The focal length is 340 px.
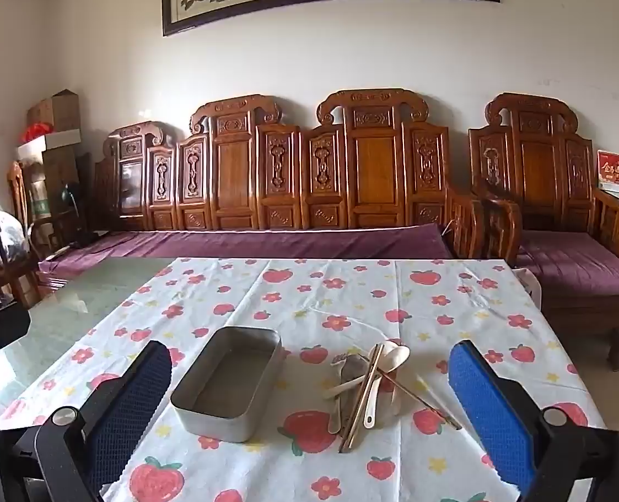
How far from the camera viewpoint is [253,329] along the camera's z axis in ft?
1.91

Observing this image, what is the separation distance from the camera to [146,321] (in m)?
0.71

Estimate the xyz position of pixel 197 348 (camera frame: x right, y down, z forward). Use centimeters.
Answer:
(-21.8, 19.0, 61.6)

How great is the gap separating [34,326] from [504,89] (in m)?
2.04

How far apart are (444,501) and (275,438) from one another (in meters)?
0.24

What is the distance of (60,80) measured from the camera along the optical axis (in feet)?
5.79

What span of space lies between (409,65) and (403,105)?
8.21 inches

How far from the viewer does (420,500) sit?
29.8cm

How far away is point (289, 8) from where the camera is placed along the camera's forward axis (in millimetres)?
1386

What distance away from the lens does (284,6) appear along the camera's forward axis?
1.39 m

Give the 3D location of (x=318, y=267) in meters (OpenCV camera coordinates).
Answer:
(0.024, 0.046, 0.924)

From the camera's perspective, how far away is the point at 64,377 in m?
0.51

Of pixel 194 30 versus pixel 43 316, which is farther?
pixel 194 30

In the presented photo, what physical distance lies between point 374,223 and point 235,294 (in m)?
0.90

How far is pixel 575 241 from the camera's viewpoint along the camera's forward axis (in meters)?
1.15

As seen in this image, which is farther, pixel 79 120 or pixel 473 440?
pixel 79 120

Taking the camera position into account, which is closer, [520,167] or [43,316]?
[43,316]

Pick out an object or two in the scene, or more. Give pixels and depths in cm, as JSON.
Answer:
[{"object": "metal tin", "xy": [226, 383], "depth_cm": 52.0}]
